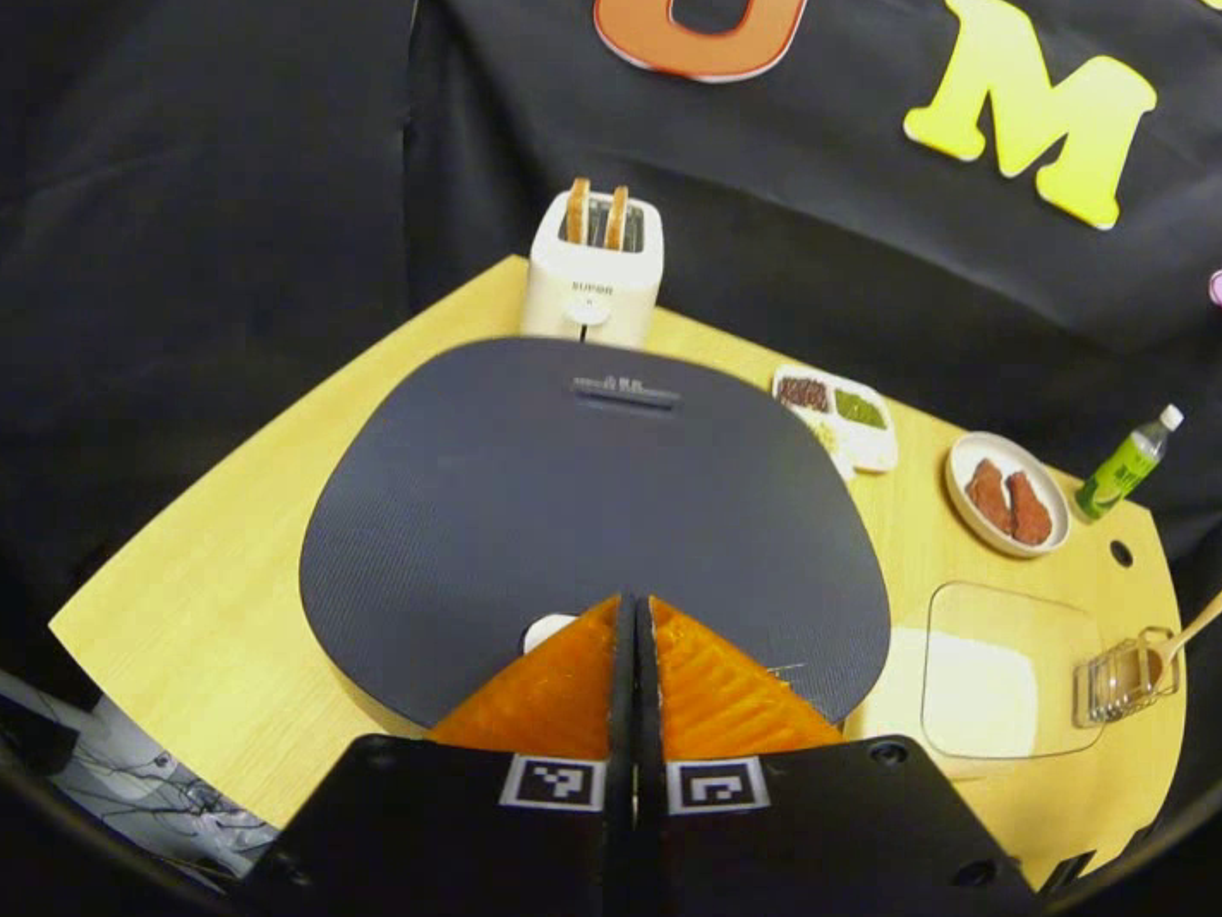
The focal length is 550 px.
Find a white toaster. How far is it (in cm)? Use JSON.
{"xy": [592, 260], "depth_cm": 42.6}
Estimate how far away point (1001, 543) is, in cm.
43.9
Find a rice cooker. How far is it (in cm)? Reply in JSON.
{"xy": [587, 514], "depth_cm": 21.6}
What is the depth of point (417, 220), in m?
0.761
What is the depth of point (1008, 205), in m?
0.571
